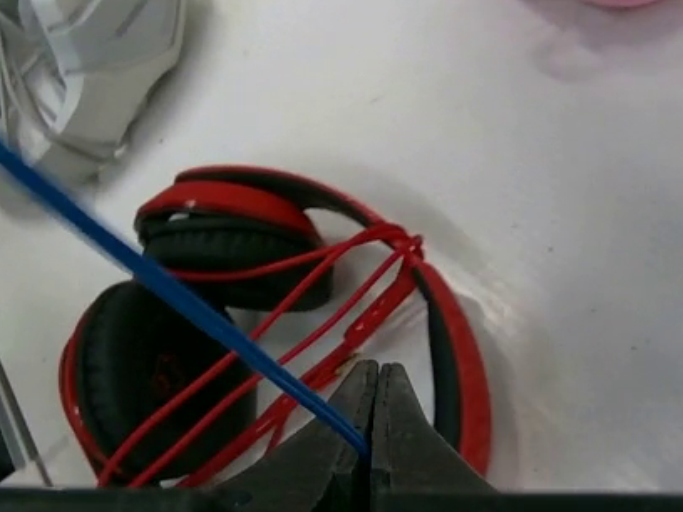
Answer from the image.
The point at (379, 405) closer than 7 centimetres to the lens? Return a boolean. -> false
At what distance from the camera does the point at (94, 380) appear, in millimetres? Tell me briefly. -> Along the camera's viewing axis, the point at (94, 380) is 255 millimetres out.
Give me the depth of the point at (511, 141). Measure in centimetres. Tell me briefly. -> The point at (511, 141) sits 31.3 centimetres from the camera.
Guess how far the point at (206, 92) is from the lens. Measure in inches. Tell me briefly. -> The depth of the point at (206, 92) is 17.4 inches.
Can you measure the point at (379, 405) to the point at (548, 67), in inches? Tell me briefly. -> Between the point at (379, 405) and the point at (548, 67), the distance is 10.2 inches.
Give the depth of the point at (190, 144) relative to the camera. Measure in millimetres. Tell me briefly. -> The distance between the lens and the point at (190, 144) is 426 millimetres.
